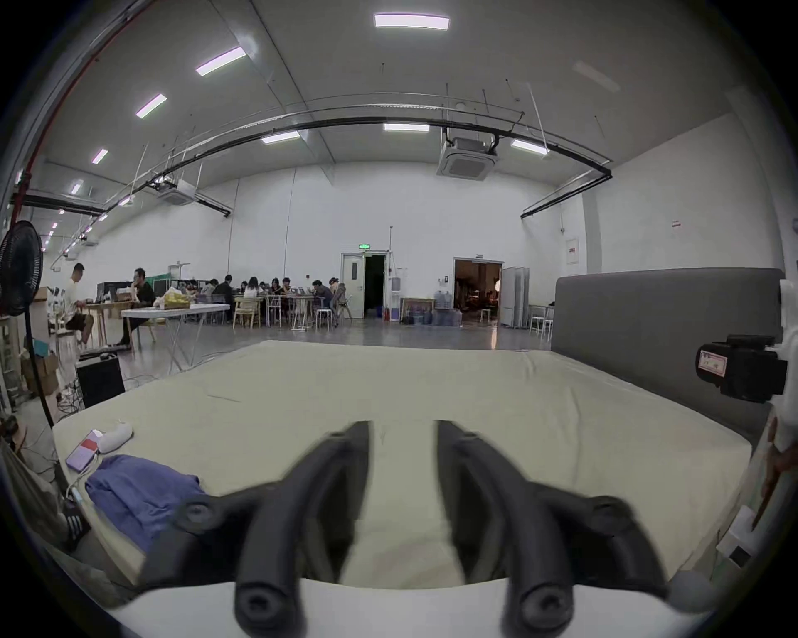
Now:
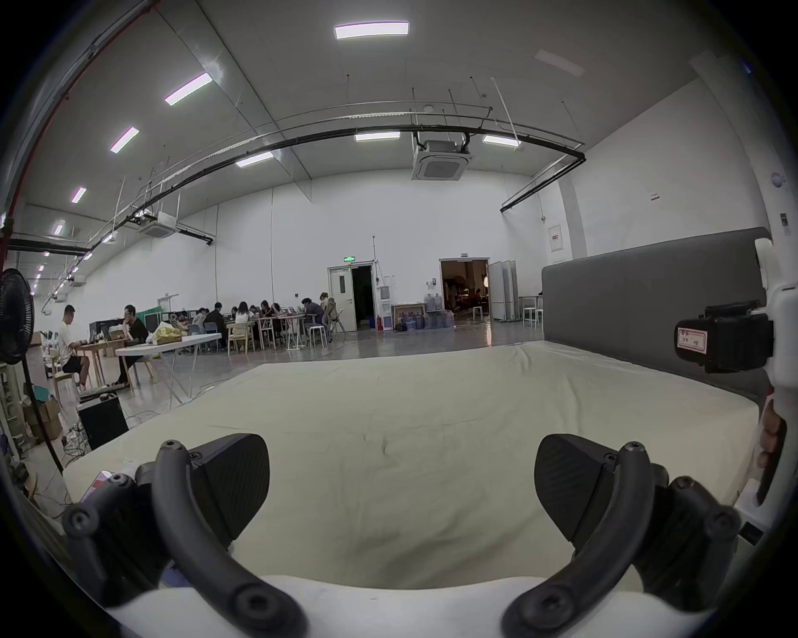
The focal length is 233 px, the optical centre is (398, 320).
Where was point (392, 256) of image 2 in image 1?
[408, 248]
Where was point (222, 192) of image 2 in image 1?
[245, 166]
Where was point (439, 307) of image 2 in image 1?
[448, 305]
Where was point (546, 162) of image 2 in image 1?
[572, 174]
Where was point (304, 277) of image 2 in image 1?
[317, 259]
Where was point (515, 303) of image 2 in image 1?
[525, 310]
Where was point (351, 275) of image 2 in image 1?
[364, 263]
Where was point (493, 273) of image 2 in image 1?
[505, 278]
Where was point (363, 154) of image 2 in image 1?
[390, 144]
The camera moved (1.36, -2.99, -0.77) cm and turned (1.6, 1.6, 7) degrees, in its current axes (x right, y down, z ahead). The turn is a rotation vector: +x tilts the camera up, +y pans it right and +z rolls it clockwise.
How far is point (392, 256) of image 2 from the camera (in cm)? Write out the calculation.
Same point in image 1: (408, 248)
Lens distortion: small
Corrected for the turn = (408, 248) rotated by (-1.6, -1.6, -7) degrees = (393, 255)
Shift in x = 393 - 392 = 1 px, too small to triangulate
Depth ≈ 720.8 cm
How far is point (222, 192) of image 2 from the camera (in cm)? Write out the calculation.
Same point in image 1: (245, 166)
Lens distortion: too large to triangulate
Depth ≈ 584.0 cm
